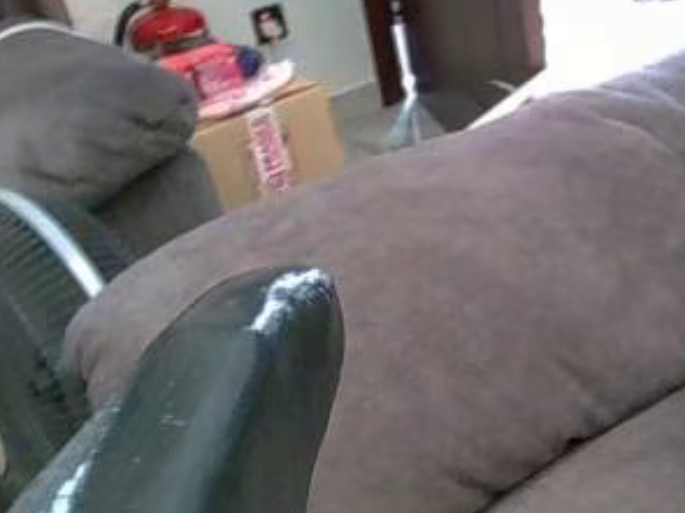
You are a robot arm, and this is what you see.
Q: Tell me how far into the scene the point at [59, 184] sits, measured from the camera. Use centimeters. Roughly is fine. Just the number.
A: 98
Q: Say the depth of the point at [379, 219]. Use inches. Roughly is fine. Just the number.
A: 24
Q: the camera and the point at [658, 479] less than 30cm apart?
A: No.
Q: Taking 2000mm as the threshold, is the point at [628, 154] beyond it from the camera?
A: No.
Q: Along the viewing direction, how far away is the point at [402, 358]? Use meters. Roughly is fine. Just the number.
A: 0.54
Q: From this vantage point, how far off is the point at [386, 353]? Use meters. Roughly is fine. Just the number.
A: 0.54
